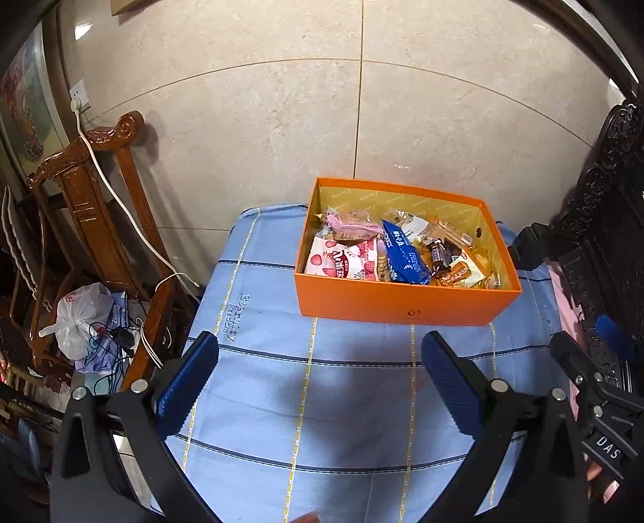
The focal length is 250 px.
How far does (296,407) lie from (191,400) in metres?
0.265

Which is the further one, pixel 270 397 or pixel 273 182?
pixel 273 182

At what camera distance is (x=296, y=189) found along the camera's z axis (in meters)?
0.493

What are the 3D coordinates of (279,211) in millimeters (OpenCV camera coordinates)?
(-88, -120, 530)

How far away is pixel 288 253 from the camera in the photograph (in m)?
0.467

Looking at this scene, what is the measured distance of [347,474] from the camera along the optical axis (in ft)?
0.755

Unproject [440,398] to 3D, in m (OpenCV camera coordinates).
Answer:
(0.172, 0.189, 0.285)

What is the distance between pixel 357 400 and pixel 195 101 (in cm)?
57.4

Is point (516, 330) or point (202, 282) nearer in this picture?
point (516, 330)

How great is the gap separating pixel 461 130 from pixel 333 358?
431mm

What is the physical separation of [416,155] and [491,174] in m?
0.164

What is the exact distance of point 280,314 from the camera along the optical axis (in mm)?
387

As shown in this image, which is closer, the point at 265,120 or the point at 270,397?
the point at 270,397

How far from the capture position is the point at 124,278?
59.7 cm

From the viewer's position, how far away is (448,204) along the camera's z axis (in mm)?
419

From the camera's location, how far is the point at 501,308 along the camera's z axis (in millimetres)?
301

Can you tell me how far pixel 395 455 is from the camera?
0.794 feet

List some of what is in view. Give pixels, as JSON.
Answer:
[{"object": "brown wooden chair", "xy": [93, 193]}]
